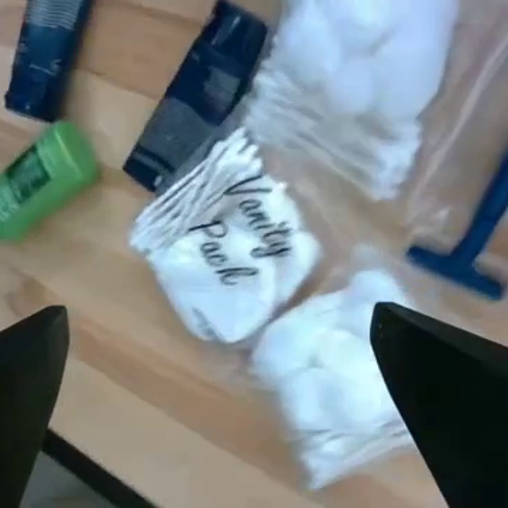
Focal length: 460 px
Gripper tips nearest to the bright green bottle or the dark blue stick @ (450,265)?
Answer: Should be the dark blue stick.
